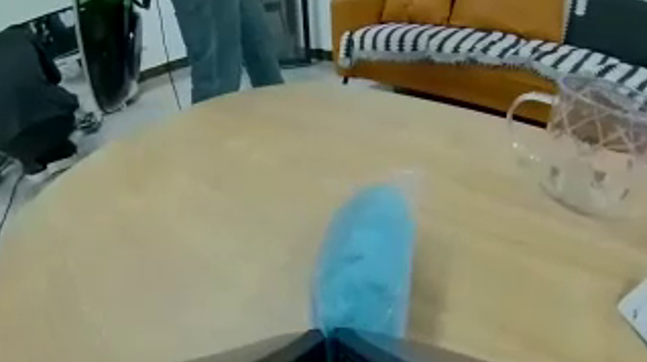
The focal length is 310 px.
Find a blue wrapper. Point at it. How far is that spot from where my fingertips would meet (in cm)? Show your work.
Where the fingertips would meet: pixel (314, 329), depth ≈ 10.7 cm
Blue wrapper: pixel (365, 249), depth ≈ 12.9 cm
Ahead = object depth - fingertip depth = 12.9 - 10.7 = 2.2 cm
Right of the fingertips ≈ 2.0 cm
Down from the fingertips ≈ -2.5 cm
Total distance = sqrt(ahead^2 + right^2 + down^2) = sqrt(2.2^2 + 2.0^2 + (-2.5)^2) = 3.9 cm
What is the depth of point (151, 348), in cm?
14.5
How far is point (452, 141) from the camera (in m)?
0.305
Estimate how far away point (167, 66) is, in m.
2.439
